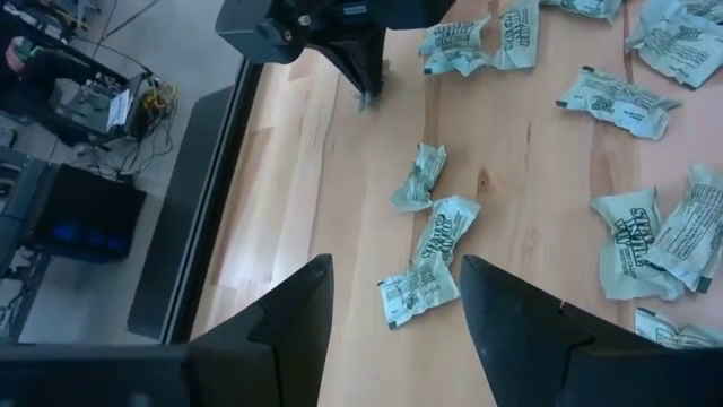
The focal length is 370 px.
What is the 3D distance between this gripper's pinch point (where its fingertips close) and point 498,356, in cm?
3.7

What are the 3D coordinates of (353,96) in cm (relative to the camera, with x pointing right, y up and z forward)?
(-1.1, 10.1, 33.5)

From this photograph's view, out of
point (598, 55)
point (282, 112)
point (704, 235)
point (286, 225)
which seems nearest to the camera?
point (704, 235)

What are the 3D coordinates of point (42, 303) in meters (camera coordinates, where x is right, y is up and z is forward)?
(-2.351, -0.704, 2.641)

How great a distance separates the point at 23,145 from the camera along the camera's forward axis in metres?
2.88

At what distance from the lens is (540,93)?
0.24m

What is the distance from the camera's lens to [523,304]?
7.3 cm

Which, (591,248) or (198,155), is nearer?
(591,248)

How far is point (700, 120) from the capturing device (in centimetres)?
18.5

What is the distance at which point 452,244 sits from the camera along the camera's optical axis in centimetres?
22.7

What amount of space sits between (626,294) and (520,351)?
13.5 cm

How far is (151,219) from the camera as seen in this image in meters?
2.17

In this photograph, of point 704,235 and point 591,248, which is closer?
point 704,235

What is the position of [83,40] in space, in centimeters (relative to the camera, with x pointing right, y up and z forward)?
(-266.8, 158.0, 342.8)

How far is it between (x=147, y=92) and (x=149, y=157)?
0.57 metres

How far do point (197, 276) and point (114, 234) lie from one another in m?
2.21

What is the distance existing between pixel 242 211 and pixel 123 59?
154.15 inches

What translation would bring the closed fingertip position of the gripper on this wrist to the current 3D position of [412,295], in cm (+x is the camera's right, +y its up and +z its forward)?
(2.0, -3.6, 12.0)

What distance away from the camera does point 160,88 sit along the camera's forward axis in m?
2.66

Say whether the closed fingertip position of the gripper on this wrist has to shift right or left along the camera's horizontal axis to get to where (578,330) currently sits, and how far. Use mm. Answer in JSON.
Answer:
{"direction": "right", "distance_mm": 27}

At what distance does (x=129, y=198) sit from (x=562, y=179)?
8.387 ft

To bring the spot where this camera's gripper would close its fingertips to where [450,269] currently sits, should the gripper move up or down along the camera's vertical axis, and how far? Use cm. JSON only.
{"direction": "down", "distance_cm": 2.1}

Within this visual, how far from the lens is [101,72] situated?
2.94 metres

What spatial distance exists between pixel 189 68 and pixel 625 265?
9.655 ft

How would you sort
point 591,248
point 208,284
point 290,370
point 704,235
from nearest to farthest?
point 290,370
point 704,235
point 591,248
point 208,284

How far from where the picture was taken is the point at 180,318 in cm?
35.3
